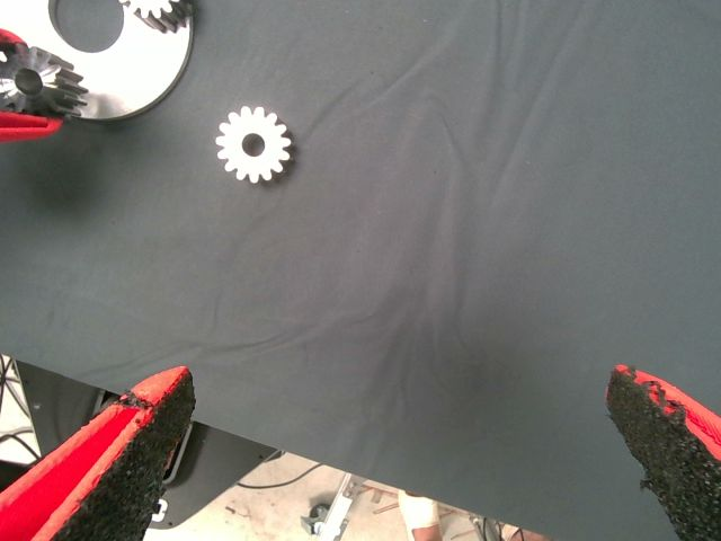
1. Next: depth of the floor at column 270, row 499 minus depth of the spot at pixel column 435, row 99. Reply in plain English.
The difference in camera distance, the floor at column 270, row 499 minus the spot at pixel column 435, row 99, is 111.3 centimeters.
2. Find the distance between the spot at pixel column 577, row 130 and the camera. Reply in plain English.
The distance between the camera and the spot at pixel column 577, row 130 comes out to 34.8 centimeters.
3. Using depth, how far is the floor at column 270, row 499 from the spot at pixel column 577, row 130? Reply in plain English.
distance from the floor at column 270, row 499 to the spot at pixel column 577, row 130 is roughly 150.5 centimeters
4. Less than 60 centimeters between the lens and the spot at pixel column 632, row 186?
yes
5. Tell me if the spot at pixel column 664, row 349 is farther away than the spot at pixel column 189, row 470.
no
